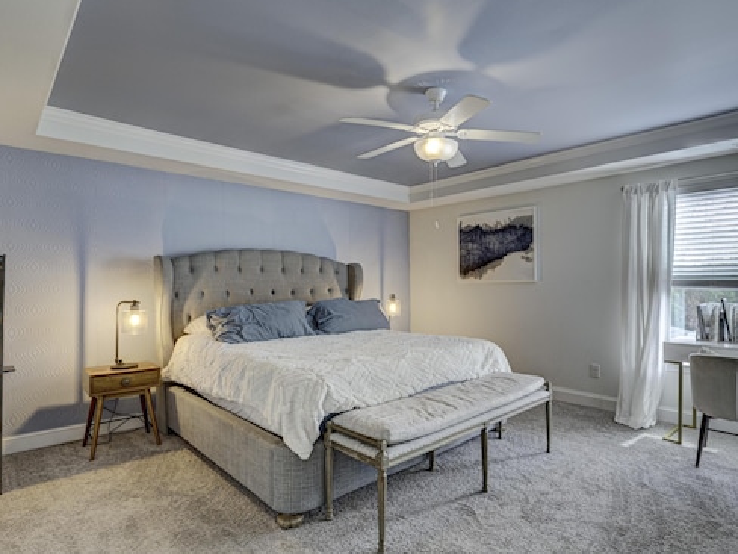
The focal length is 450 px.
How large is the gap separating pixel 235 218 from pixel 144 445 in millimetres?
2176

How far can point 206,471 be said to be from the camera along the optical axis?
303cm

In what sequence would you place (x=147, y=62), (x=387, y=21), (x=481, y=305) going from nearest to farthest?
(x=387, y=21), (x=147, y=62), (x=481, y=305)

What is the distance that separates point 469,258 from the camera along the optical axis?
539cm

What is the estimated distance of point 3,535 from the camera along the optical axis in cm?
232

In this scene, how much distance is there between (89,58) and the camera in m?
2.52

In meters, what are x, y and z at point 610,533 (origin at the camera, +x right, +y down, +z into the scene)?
(1.20, 1.28, 2.13)

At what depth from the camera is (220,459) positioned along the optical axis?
2.89 metres

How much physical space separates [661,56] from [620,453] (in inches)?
103

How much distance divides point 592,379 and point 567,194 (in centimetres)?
187

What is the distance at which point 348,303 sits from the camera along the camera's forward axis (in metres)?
4.57

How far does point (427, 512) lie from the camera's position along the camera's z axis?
2406mm

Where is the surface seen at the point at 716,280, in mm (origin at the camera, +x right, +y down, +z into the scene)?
(2915, 32, 3588)

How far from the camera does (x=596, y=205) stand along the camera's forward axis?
4261 millimetres

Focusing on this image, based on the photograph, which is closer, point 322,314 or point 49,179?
point 49,179

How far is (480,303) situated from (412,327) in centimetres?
117

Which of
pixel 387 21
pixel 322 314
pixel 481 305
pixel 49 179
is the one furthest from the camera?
pixel 481 305

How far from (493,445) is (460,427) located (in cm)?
109

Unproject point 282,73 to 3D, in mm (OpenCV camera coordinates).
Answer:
(-491, -1166, 2659)

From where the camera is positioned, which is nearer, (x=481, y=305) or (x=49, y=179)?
(x=49, y=179)

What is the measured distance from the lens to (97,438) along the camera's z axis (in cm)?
336

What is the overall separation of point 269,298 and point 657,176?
12.5 feet
